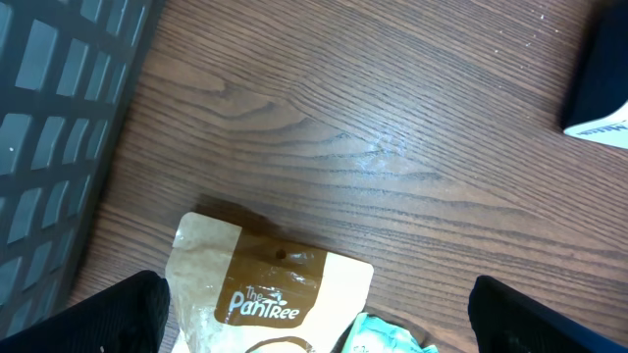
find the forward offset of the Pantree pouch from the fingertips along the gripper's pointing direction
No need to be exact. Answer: 97 millimetres
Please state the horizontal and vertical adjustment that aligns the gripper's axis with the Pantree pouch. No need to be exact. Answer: left: 32 millimetres, down: 103 millimetres
